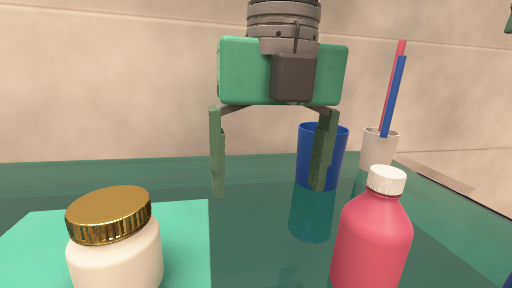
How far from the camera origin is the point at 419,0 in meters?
0.541

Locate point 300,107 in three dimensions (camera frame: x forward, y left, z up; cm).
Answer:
(56.3, -11.0, 9.0)

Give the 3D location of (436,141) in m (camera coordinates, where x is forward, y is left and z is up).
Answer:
(0.693, -0.549, 0.008)

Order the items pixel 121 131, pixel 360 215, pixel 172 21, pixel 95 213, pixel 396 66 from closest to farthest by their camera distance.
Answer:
1. pixel 95 213
2. pixel 360 215
3. pixel 396 66
4. pixel 172 21
5. pixel 121 131

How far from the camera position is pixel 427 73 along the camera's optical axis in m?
0.610

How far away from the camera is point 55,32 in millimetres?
415

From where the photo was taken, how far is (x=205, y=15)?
457 millimetres

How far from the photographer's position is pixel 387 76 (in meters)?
0.587

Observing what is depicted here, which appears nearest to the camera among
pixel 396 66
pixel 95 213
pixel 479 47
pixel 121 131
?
pixel 95 213

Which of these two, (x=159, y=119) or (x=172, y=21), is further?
(x=159, y=119)

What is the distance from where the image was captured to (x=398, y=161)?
56.3 centimetres

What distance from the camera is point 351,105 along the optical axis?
592mm

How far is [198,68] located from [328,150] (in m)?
0.358

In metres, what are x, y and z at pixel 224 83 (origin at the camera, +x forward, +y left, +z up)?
(0.182, 0.025, 0.048)

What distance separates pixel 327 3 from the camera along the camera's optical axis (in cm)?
49.9

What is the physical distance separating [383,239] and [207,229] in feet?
0.665

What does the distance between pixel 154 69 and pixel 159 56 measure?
1.11 inches

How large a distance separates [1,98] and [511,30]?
852 millimetres

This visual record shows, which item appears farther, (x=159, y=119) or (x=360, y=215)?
(x=159, y=119)

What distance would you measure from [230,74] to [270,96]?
0.119 ft

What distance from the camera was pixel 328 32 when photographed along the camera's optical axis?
0.519m

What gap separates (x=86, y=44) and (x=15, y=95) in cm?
16.6

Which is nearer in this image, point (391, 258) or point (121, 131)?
point (391, 258)
